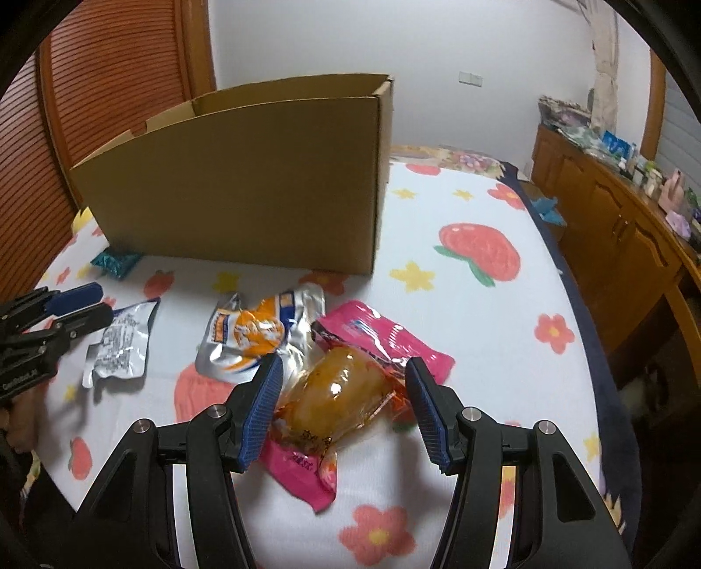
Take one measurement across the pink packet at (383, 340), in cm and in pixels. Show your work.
Actual size ≈ 7.6 cm
Edge pixels: (326, 313), (450, 372)
Apparent size = sqrt((450 - 326)^2 + (372 - 313)^2) = 137 px
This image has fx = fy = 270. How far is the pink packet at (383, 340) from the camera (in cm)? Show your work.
Distance = focal length * actual size / apparent size = 270 * 7.6 / 137 = 15.0 cm
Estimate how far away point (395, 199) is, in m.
0.263
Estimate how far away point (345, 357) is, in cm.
11.5
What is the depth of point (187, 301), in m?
0.182
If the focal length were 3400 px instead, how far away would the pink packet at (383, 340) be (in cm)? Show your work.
Distance = focal length * actual size / apparent size = 3400 * 7.6 / 137 = 188.6 cm
